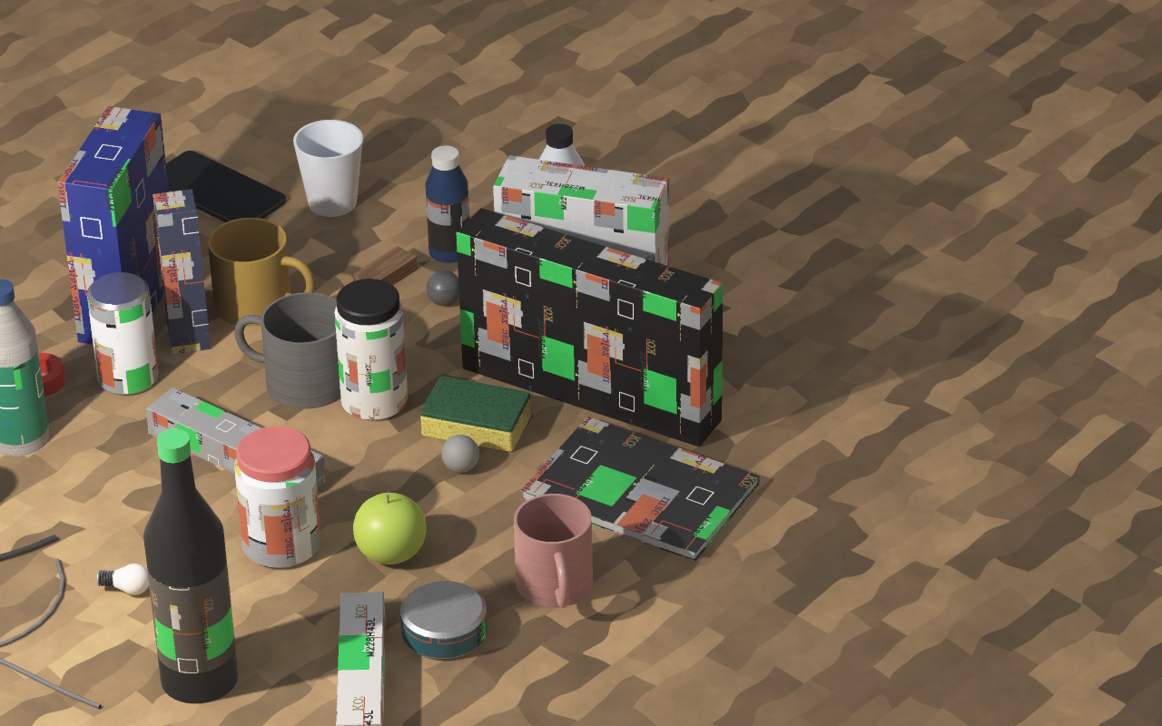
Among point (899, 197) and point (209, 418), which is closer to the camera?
point (209, 418)

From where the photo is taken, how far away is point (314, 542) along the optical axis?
3715 millimetres

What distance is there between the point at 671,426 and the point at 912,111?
0.681 metres

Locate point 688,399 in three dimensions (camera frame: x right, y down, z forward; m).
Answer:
(0.112, 0.038, 3.825)

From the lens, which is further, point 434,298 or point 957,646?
point 434,298

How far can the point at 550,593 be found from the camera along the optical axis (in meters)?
3.649

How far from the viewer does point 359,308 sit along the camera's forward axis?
3.822 m

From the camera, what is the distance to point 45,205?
4.227 metres

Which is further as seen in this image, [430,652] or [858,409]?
[858,409]

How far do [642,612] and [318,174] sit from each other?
771 millimetres

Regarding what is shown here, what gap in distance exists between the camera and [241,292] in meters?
4.009

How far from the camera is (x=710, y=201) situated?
13.812 ft

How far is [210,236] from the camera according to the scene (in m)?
4.025

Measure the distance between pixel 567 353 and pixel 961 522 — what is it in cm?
45.7

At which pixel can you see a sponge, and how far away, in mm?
(476, 413), 3856 mm

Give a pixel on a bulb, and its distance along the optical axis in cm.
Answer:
[125,579], 366.7 cm

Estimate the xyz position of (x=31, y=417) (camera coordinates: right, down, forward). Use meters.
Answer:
(-0.577, 0.058, 3.842)

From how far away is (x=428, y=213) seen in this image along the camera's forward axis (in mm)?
4100

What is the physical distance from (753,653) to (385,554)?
0.386 meters
